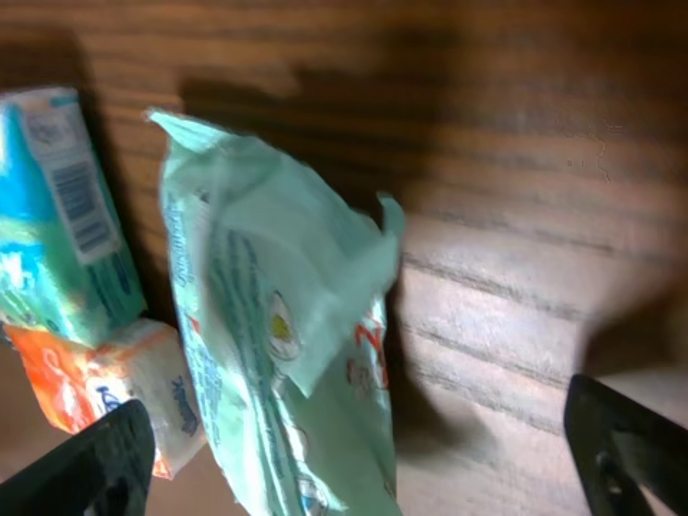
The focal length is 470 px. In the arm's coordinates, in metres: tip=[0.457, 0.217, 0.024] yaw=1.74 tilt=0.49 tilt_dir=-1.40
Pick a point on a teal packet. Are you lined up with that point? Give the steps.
Teal packet: pixel (0, 145)
Spot straight below the gripper: (387, 363)
Gap right in the image ≈ -0.105 m
Gap up in the image ≈ 0.047 m
Image right, in the arm's axes = (cos(yaw), sin(yaw)) = (cos(1.74), sin(1.74)) = (-0.168, 0.986)
Image up, in the arm's axes = (-sin(yaw), cos(yaw)) = (-0.986, -0.168)
Move = gap right * image right + gap up * image up = -0.105 * (-0.168, 0.986) + 0.047 * (-0.986, -0.168) = (-0.029, -0.111) m
New position = tip + move = (0.457, 0.217) + (-0.029, -0.111) = (0.428, 0.106) m
Length of the move = sqrt((-0.029)^2 + (-0.111)^2) = 0.115 m
Lined up (within 0.02 m)? 0.115 >= 0.02, so no
